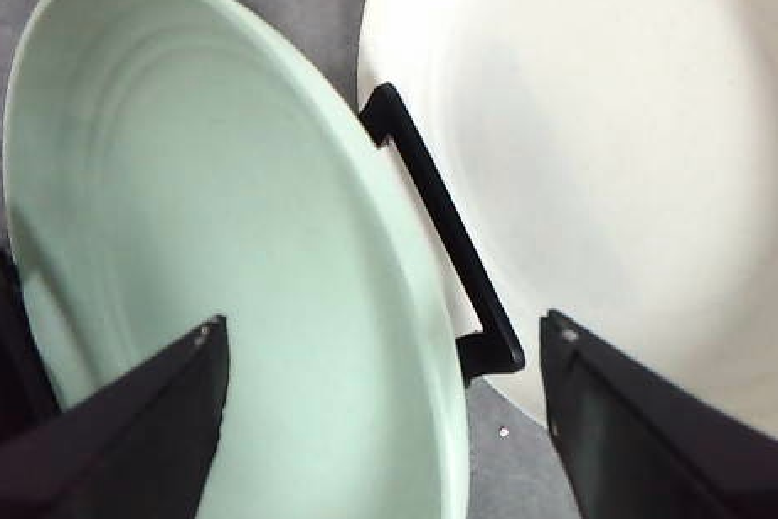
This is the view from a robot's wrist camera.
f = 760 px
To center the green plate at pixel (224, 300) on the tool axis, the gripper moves 0.048 m to the left and 0.040 m down.
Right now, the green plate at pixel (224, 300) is 0.105 m from the gripper tips.
